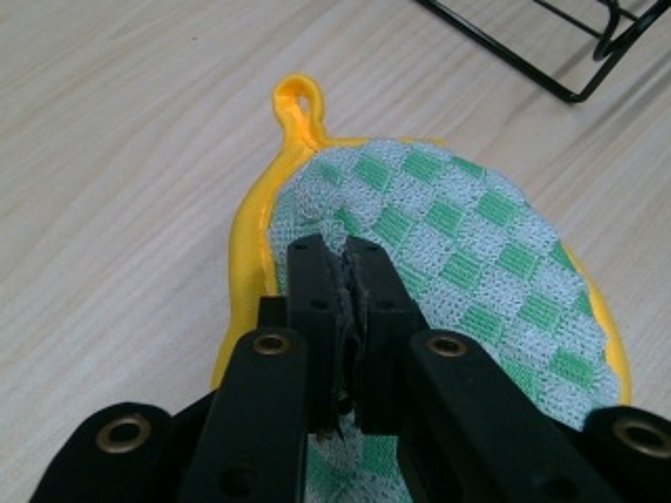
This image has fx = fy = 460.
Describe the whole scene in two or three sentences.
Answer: A black gripper reaches over a round, green-and-white checkered textile item with a yellow border and a small hanging loop. It lies on a light surface with a wood-grain pattern. Part of a black wire object is visible in the top right corner.
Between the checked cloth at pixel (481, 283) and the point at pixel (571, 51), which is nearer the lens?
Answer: checked cloth
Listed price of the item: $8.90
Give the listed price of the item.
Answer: $8.90
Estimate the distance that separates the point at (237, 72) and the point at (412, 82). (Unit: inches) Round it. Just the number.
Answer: 3
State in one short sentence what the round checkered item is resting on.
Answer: It is resting on a light surface with a wood-grain pattern.
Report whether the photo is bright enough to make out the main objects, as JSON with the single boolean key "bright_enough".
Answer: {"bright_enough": true}
